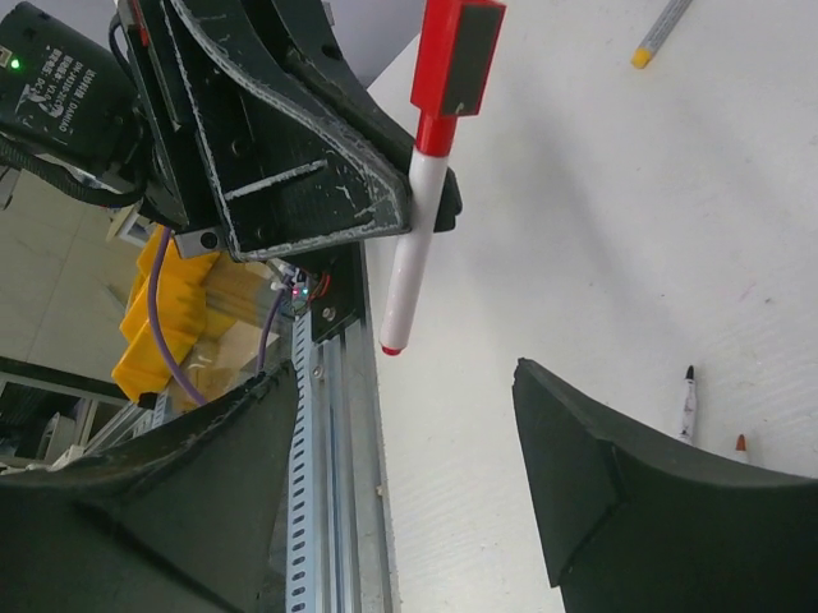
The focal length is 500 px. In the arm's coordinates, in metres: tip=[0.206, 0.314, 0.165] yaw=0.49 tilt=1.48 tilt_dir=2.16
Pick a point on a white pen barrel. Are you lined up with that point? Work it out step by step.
White pen barrel: at (427, 171)
Spot straight below the gripper: (625, 462)
Offset right in the picture ~ 0.039 m (measured in the arm's xy plane; from this camera angle, the point appears left of the landing spot)
Offset up in the picture ~ 0.030 m
Picture right, in the arm's axes = (cos(yaw), sin(yaw)) = (cos(0.49), sin(0.49)) = (0.882, 0.471)
Picture up, in the arm's axes = (-sin(yaw), cos(yaw)) = (-0.471, 0.882)
Move = offset right * picture right + offset up * picture up = 0.039 * (0.882, 0.471) + 0.030 * (-0.471, 0.882) = (0.020, 0.045) m
Target = tip + move = (0.206, 0.314) + (0.020, 0.045) = (0.226, 0.359) m
Length of the move = sqrt(0.020**2 + 0.045**2) = 0.049 m
Lined up (within 0.02 m)? 0.049 >= 0.02, so no
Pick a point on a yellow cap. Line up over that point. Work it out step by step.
Yellow cap: at (643, 56)
Spot straight below the gripper: (625, 462)
Offset right in the picture ~ 0.072 m
Offset up in the picture ~ 0.241 m
Picture right, in the arm's axes = (cos(yaw), sin(yaw)) = (cos(0.49), sin(0.49)) = (0.882, 0.471)
Picture up, in the arm's axes = (-sin(yaw), cos(yaw)) = (-0.471, 0.882)
Move = offset right * picture right + offset up * picture up = 0.072 * (0.882, 0.471) + 0.241 * (-0.471, 0.882) = (-0.050, 0.246) m
Target = tip + move = (0.206, 0.314) + (-0.050, 0.246) = (0.156, 0.560) m
Length of the move = sqrt((-0.050)**2 + 0.246**2) = 0.251 m
Lined up before the move (within 0.02 m)? 0.251 >= 0.02, so no
